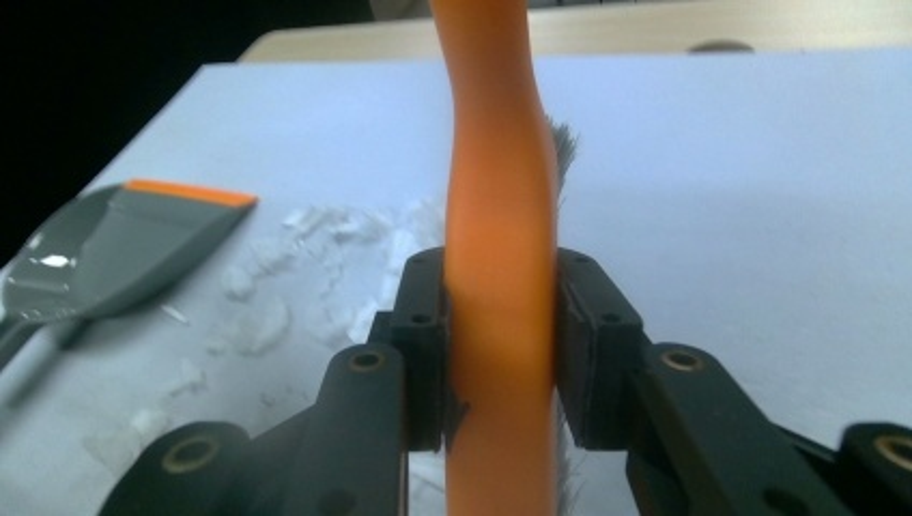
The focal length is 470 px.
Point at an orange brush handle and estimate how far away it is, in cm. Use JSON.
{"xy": [497, 259], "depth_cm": 8.8}
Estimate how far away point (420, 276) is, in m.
0.095
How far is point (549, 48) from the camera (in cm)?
40.3
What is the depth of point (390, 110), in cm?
38.4
